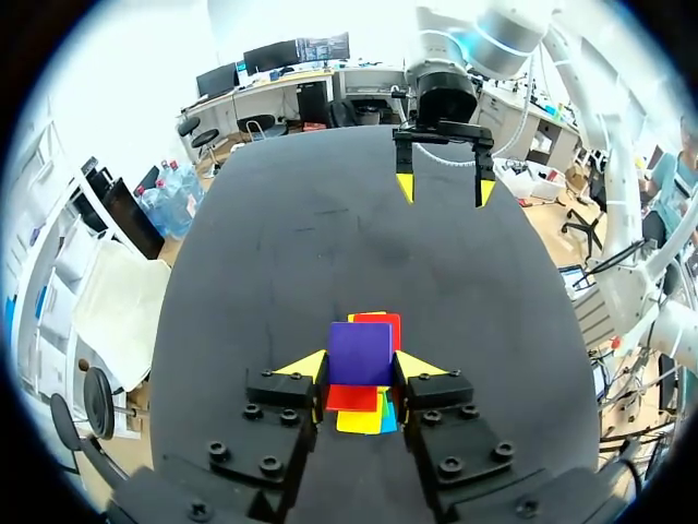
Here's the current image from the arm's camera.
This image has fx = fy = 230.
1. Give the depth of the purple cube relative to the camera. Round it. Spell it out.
ten centimetres
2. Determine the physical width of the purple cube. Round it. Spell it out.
three centimetres
